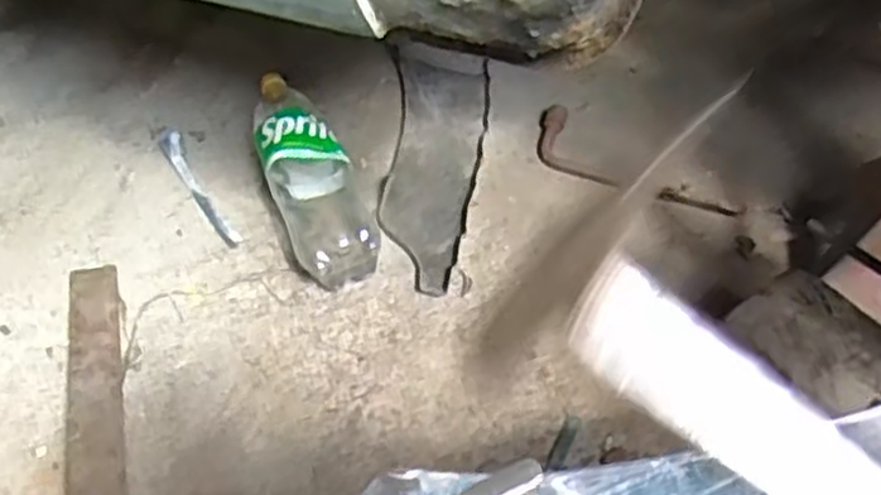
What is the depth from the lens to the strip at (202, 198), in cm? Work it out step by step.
Opposite edges: (162, 129), (233, 247)
Physical span across the view ≈ 16.6 cm
Span in pixels = √((233 − 162)² + (247 − 129)²) = 138 px
Focal length ≈ 890 px
Distance from the camera = focal length × physical span ÷ span in pixels = 890 × 16.6 ÷ 138 = 107.1 cm
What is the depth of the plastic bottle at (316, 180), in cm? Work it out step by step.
Opposite edges: (269, 71), (352, 282)
Physical span across the view ≈ 26.8 cm
Span in pixels = √((352 − 269)² + (282 − 71)²) = 227 px
Distance from the camera = focal length × physical span ÷ span in pixels = 890 × 26.8 ÷ 227 = 105.1 cm
